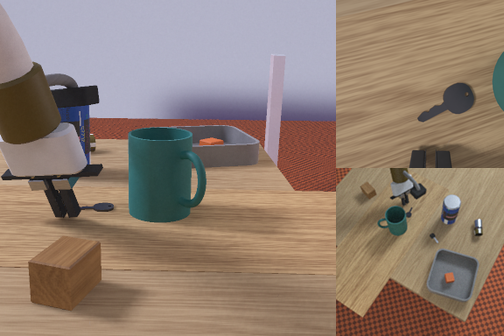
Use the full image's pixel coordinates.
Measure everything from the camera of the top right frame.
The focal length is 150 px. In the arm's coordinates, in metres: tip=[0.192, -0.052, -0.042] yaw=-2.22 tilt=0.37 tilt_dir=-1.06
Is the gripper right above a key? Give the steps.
Key: at (451, 101)
Going straight down, the gripper lands at: (429, 152)
Offset right in the picture: about 0.017 m
Offset up in the picture: about 0.044 m
Picture right, in the arm's axes = (cos(yaw), sin(yaw)) = (cos(-2.22), sin(-2.22)) = (-0.605, -0.797)
Picture up, in the arm's axes = (-sin(yaw), cos(yaw)) = (0.797, -0.605)
Move = offset right * picture right + offset up * picture up = 0.017 * (-0.605, -0.797) + 0.044 * (0.797, -0.605) = (0.025, -0.040) m
Target = tip + move = (0.192, -0.052) + (0.025, -0.040) = (0.217, -0.092) m
Length of the move = sqrt(0.025^2 + (-0.040)^2) = 0.047 m
Lined up (within 0.02 m)? 0.047 >= 0.02, so no
